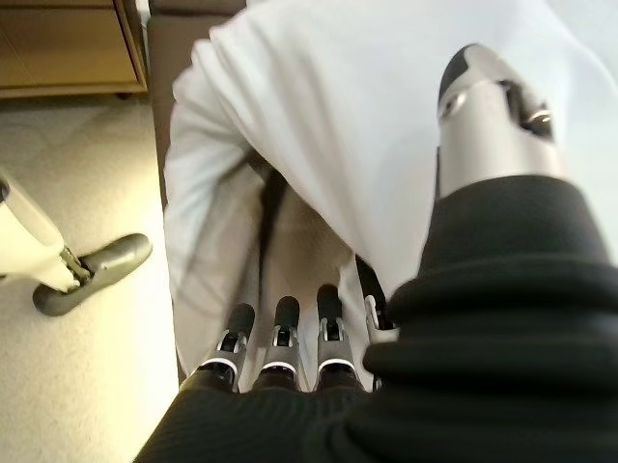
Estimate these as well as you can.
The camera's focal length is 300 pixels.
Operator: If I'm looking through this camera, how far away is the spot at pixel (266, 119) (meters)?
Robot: 0.143 m
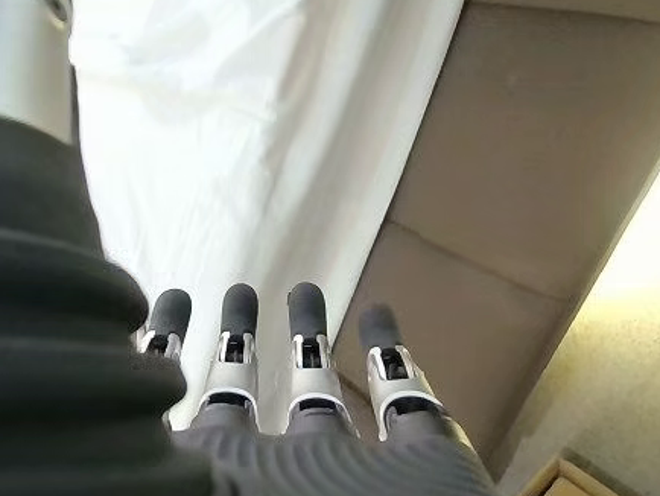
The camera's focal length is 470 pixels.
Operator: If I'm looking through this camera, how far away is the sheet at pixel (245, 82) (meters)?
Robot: 0.402 m
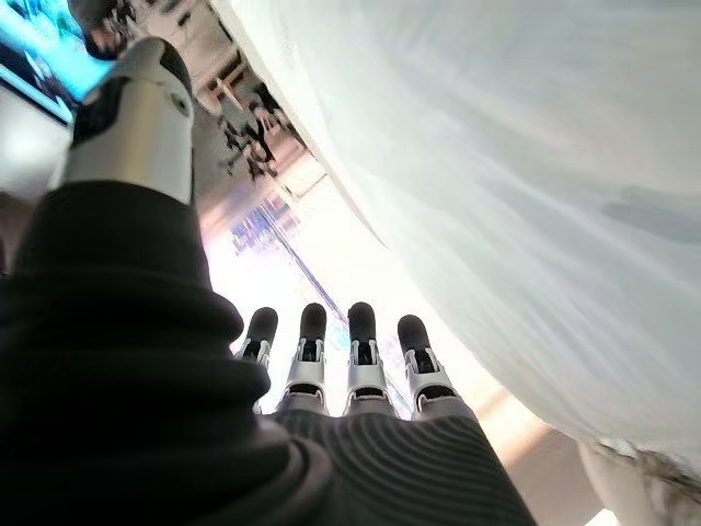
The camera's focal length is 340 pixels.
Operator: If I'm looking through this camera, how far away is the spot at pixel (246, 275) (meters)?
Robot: 2.996 m
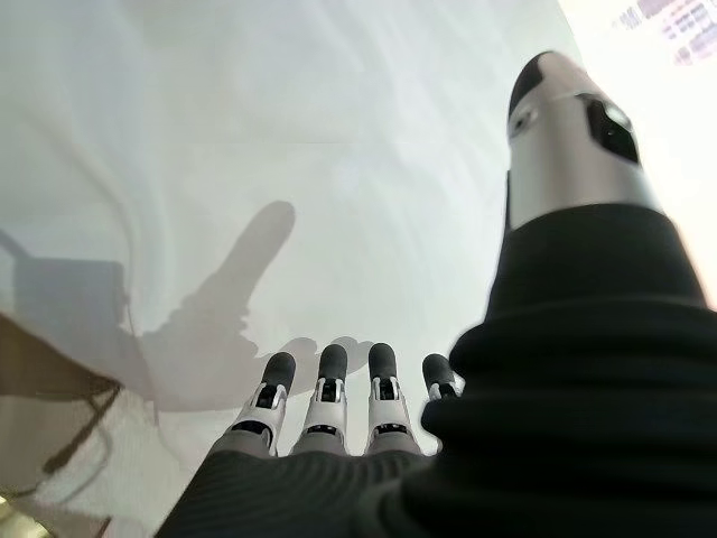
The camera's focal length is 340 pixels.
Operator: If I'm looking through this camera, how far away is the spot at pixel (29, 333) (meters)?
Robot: 0.183 m
